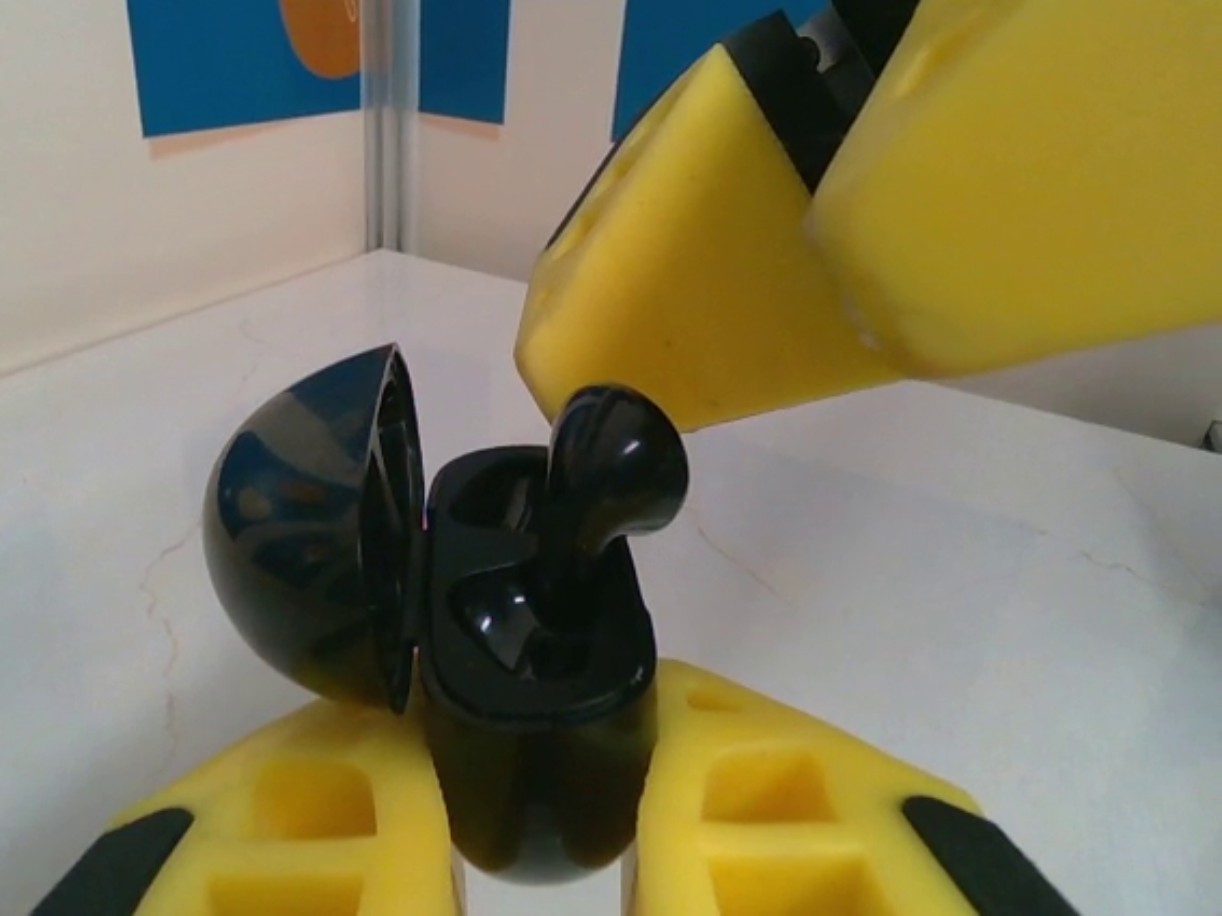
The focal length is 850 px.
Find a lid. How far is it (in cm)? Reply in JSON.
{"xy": [313, 494], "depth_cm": 6.7}
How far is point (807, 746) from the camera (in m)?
0.070
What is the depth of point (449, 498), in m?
0.089
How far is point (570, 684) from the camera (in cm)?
6.8
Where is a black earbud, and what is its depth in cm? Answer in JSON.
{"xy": [615, 462], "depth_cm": 7.4}
